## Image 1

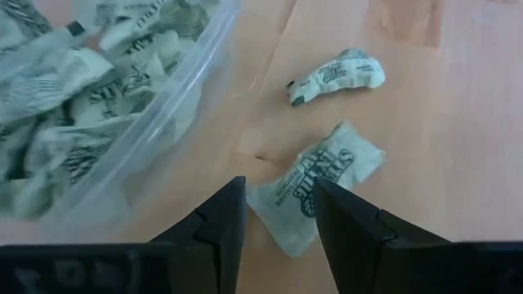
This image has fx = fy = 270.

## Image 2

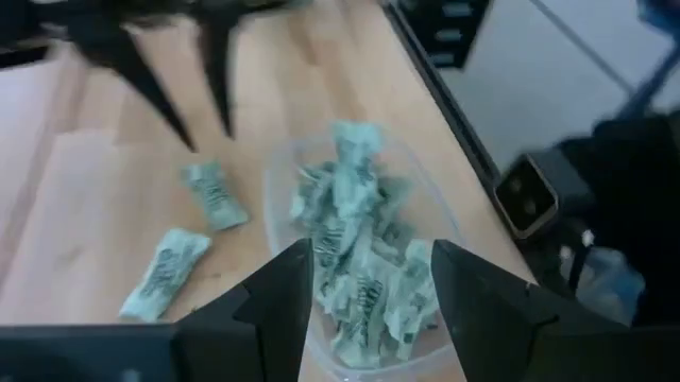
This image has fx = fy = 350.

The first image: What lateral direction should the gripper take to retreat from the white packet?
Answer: Left.
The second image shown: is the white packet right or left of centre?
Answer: Left.
